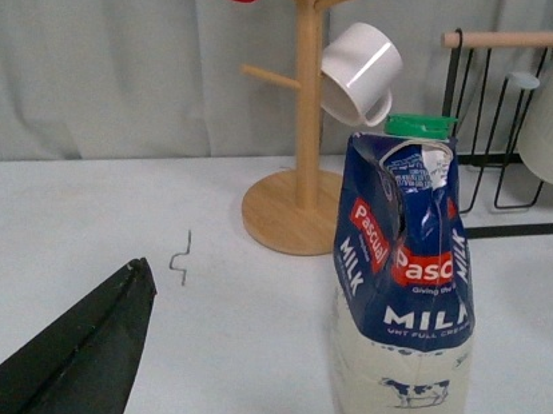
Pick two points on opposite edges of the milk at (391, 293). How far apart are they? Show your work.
Physical size ≈ 7.4 cm
Edge pixels: (335, 292), (473, 296)
Size in pixels = sqrt((473 - 335)^2 + (296 - 292)^2) = 138 px
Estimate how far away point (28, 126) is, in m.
0.565
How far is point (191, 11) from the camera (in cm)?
49.2
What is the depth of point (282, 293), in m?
0.435
